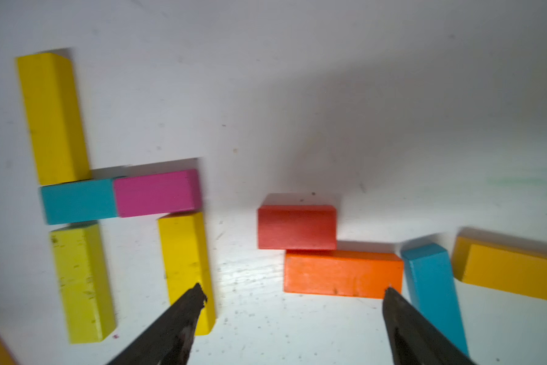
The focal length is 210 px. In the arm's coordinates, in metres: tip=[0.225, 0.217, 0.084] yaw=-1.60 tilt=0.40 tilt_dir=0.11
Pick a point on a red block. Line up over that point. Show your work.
Red block: at (297, 227)
Spot straight below the gripper: (292, 248)
Error right in the image: about 0.004 m
Error up in the image: about 0.015 m
Image right, in the arm's axes = (cos(yaw), sin(yaw)) = (cos(-1.60), sin(-1.60)) = (-0.029, -1.000)
Image up, in the arm's axes = (-sin(yaw), cos(yaw)) = (1.000, -0.029)
Move = error right * image right + error up * image up = 0.004 * (-0.029, -1.000) + 0.015 * (1.000, -0.029) = (0.015, -0.004) m
New position = tip + move = (0.225, 0.217) + (0.015, -0.004) = (0.240, 0.213) m
Distance to move = sqrt(0.015^2 + (-0.004)^2) = 0.016 m
Lined up to begin with (within 0.02 m)? 0.016 < 0.02, so yes
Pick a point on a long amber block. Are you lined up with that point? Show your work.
Long amber block: at (517, 273)
Spot straight below the gripper: (292, 248)
Error right in the image: about 0.165 m
Error up in the image: about -0.014 m
Image right, in the arm's axes = (cos(yaw), sin(yaw)) = (cos(-1.60), sin(-1.60)) = (-0.029, -1.000)
Image up, in the arm's axes = (-sin(yaw), cos(yaw)) = (1.000, -0.029)
Move = error right * image right + error up * image up = 0.165 * (-0.029, -1.000) + (-0.014) * (1.000, -0.029) = (-0.019, -0.165) m
New position = tip + move = (0.225, 0.217) + (-0.019, -0.165) = (0.206, 0.052) m
Distance to move = sqrt((-0.019)^2 + (-0.165)^2) = 0.166 m
Lined up (within 0.02 m)? 0.166 >= 0.02, so no
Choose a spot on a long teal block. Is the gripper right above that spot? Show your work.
Long teal block: at (428, 276)
Spot straight below the gripper: (292, 248)
Error right in the image: about 0.103 m
Error up in the image: about -0.019 m
Image right, in the arm's axes = (cos(yaw), sin(yaw)) = (cos(-1.60), sin(-1.60)) = (-0.029, -1.000)
Image up, in the arm's axes = (-sin(yaw), cos(yaw)) = (1.000, -0.029)
Move = error right * image right + error up * image up = 0.103 * (-0.029, -1.000) + (-0.019) * (1.000, -0.029) = (-0.022, -0.102) m
New position = tip + move = (0.225, 0.217) + (-0.022, -0.102) = (0.203, 0.115) m
Distance to move = sqrt((-0.022)^2 + (-0.102)^2) = 0.104 m
Lined up (within 0.02 m)? 0.104 >= 0.02, so no
